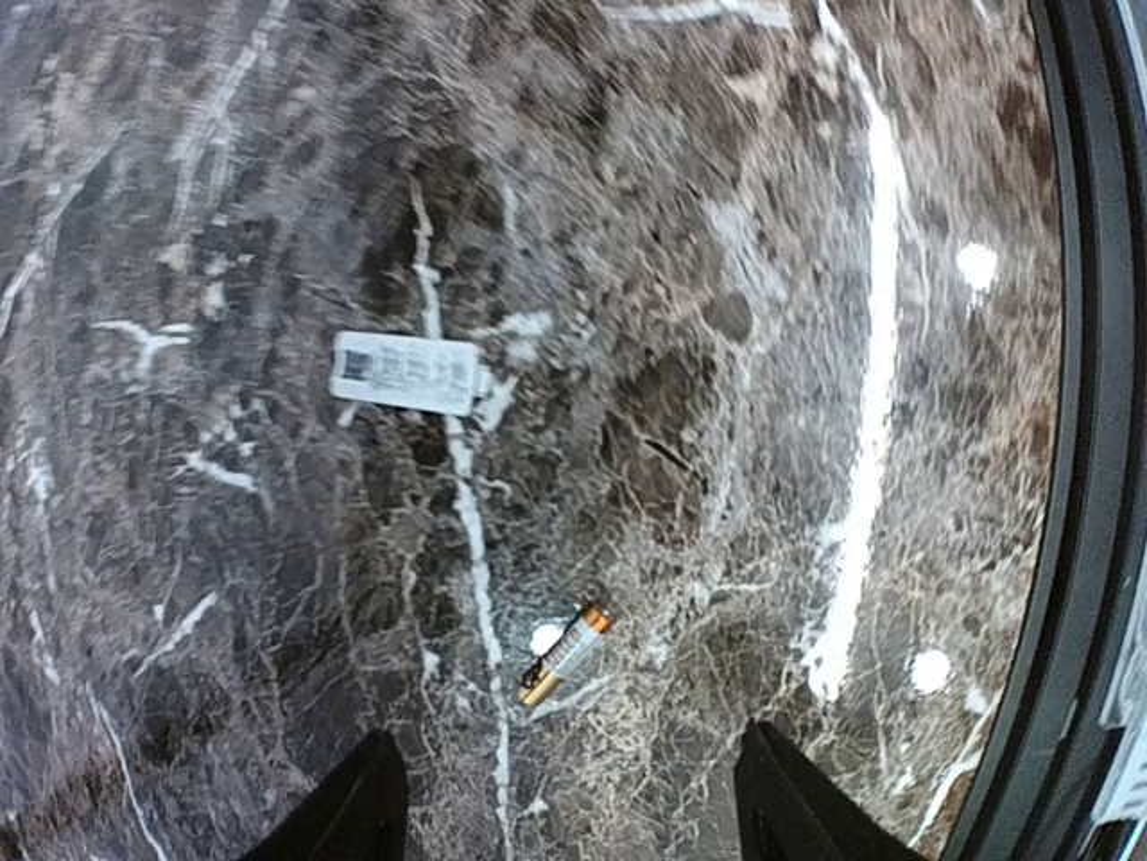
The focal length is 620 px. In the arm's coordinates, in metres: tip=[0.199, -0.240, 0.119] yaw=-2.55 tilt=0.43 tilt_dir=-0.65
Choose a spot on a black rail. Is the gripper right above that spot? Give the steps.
Black rail: pixel (1085, 451)
Where the gripper would land: (617, 591)
Offset right in the image: about 0.177 m
Offset up in the image: about 0.043 m
Image right, in the arm's axes = (cos(yaw), sin(yaw)) = (cos(-2.55), sin(-2.55)) = (-0.830, -0.558)
Image up, in the arm's axes = (-sin(yaw), cos(yaw)) = (0.558, -0.830)
Move = offset right * image right + offset up * image up = 0.177 * (-0.830, -0.558) + 0.043 * (0.558, -0.830) = (-0.123, -0.134) m
Target = tip + move = (0.199, -0.240) + (-0.123, -0.134) = (0.076, -0.374) m
Length of the move = sqrt((-0.123)^2 + (-0.134)^2) = 0.182 m
Lined up (within 0.02 m)? 0.182 >= 0.02, so no
